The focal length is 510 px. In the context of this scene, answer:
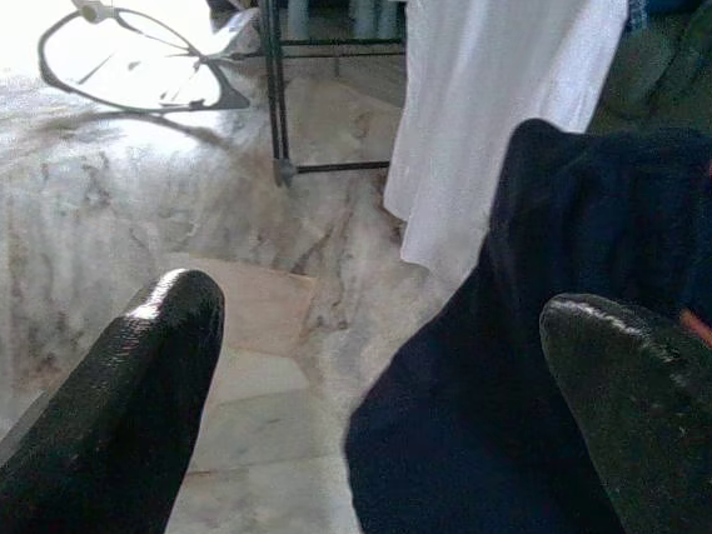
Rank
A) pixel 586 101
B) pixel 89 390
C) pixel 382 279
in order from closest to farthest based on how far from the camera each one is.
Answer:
pixel 89 390, pixel 586 101, pixel 382 279

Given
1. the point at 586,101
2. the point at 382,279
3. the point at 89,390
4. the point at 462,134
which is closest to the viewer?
the point at 89,390

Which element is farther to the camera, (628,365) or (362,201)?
(362,201)

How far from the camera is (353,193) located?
130.1 cm

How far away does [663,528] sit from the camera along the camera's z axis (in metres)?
0.068

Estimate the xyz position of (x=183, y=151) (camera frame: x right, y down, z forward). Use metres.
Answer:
(-0.462, -0.308, 1.380)

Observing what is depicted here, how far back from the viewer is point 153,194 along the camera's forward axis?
4.104ft

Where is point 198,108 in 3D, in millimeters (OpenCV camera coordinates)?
(-463, -467, 1514)

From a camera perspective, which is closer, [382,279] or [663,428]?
[663,428]

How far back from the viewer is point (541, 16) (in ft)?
2.248

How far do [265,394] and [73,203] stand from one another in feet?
2.317

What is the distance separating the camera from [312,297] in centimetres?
105.5

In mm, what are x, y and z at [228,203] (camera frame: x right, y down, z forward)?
(-308, -154, 1245)

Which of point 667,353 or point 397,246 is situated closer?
point 667,353

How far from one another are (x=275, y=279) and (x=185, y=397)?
3.316ft

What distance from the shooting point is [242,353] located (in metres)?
0.953

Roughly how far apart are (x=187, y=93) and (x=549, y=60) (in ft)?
3.982

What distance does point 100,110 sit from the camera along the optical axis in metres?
1.500

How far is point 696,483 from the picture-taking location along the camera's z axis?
0.063m

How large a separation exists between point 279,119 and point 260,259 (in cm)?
35.9

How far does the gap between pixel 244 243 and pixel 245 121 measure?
51.7cm

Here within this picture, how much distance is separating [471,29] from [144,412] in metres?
0.828

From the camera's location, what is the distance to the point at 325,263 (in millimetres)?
1124
